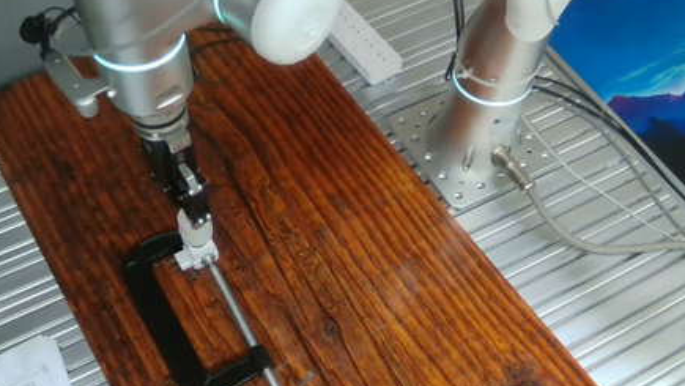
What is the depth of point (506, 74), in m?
1.05
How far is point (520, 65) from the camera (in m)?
1.04
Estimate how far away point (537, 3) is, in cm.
93.3
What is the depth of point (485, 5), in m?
0.99
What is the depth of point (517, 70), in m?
1.05
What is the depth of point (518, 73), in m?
1.05
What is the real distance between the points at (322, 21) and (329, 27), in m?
0.02
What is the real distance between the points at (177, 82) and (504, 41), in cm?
47.5
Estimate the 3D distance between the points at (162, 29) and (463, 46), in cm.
51.4
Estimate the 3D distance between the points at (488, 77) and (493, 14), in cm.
10.6
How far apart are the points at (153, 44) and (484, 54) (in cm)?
51.2
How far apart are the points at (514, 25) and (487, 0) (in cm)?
5.2
